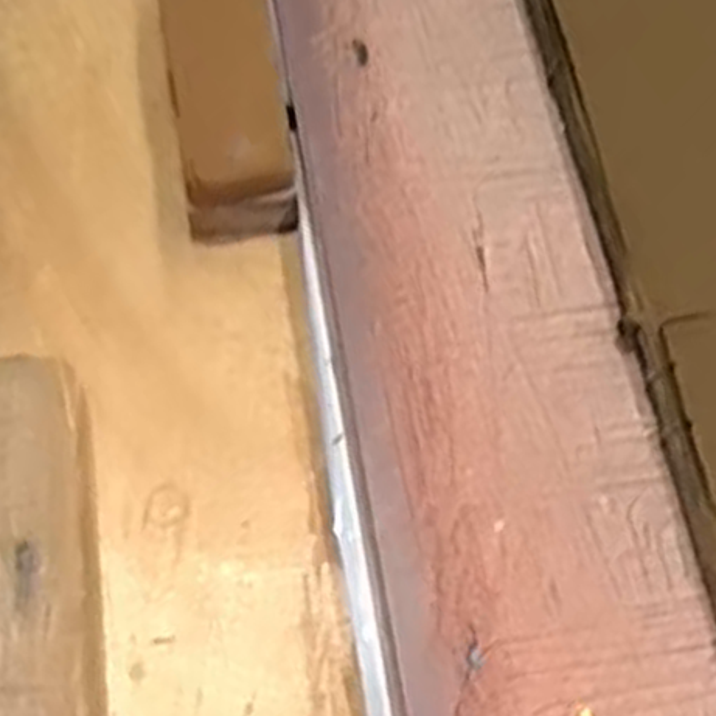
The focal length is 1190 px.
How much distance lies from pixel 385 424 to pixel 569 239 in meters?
0.099

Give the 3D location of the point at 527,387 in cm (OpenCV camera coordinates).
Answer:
(5.7, 1.0, 40.5)

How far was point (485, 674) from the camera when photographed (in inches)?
13.98

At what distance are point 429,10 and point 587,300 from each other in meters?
0.147

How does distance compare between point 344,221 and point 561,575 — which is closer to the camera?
point 561,575

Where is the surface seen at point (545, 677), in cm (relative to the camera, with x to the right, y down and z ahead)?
(5.6, 9.6, 35.5)

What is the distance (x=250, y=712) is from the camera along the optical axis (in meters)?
0.375

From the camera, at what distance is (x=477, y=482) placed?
1.268 feet

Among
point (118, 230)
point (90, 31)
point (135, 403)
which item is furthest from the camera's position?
point (90, 31)

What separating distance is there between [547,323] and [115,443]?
157mm

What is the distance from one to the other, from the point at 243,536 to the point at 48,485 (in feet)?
0.227

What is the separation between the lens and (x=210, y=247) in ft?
1.514

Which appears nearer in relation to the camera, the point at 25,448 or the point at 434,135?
the point at 25,448

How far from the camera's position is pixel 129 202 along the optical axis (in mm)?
476

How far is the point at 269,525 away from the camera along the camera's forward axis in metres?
0.405

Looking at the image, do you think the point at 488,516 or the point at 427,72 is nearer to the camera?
the point at 488,516

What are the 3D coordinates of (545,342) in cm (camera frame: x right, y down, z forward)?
(6.4, -0.5, 41.3)

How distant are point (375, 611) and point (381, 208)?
149mm

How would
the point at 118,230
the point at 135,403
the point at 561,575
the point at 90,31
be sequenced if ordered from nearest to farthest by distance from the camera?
the point at 561,575
the point at 135,403
the point at 118,230
the point at 90,31

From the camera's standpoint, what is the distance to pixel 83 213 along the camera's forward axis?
47.5 cm

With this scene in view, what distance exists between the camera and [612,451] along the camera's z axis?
0.392 m

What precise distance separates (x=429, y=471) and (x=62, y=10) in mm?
279

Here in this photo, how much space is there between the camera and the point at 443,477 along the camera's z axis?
1.272ft
